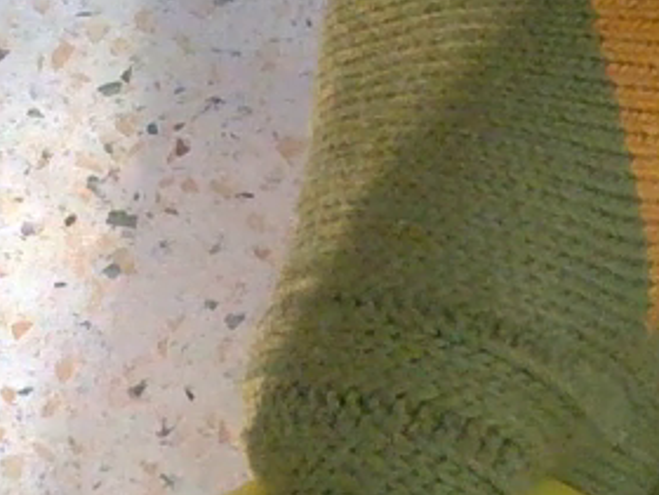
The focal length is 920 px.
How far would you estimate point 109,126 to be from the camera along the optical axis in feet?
0.437

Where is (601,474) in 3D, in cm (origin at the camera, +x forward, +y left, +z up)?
(9.4, -2.8, -2.3)

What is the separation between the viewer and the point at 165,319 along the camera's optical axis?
4.96 inches

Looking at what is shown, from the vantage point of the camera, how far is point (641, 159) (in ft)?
0.283

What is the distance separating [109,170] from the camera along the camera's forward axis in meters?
0.131

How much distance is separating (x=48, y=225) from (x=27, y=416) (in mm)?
26

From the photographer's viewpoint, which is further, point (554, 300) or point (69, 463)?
point (69, 463)

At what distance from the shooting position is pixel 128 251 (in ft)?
0.421

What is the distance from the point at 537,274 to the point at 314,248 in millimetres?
21

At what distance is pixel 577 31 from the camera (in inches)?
3.44

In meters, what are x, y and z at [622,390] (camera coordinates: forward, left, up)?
(0.091, -0.029, -0.014)

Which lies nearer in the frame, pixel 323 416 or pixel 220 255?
pixel 323 416

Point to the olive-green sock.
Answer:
[535, 213]

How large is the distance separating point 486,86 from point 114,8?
7.3 centimetres

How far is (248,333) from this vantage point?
0.126 m

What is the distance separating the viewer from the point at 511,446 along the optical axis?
0.076 meters

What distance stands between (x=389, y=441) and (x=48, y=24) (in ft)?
0.300

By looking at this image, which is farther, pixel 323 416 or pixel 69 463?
pixel 69 463
